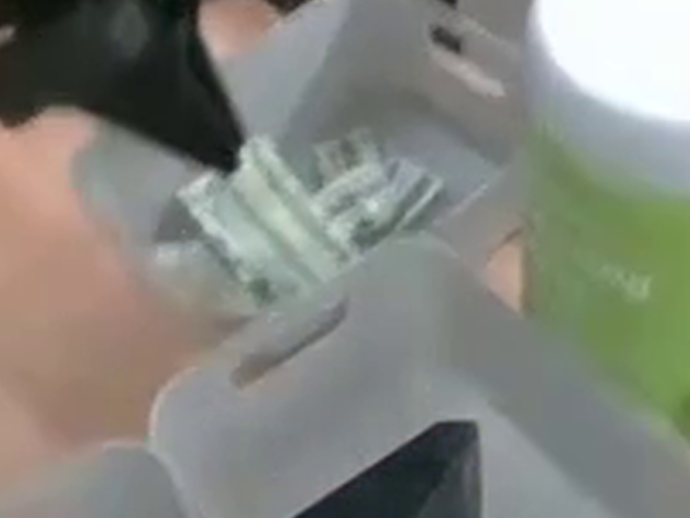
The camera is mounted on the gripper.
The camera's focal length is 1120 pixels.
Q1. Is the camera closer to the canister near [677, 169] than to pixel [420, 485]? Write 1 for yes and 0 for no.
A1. 0

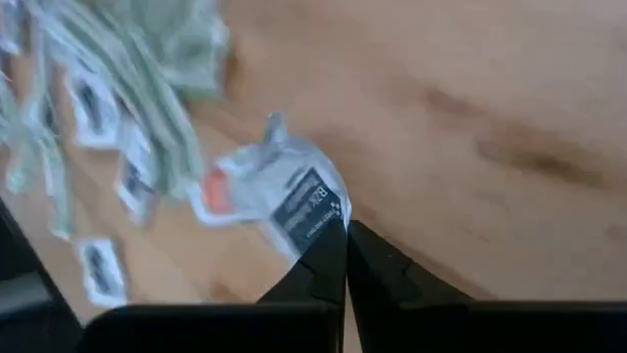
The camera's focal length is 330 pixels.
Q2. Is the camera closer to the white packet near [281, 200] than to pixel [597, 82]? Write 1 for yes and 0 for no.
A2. 0

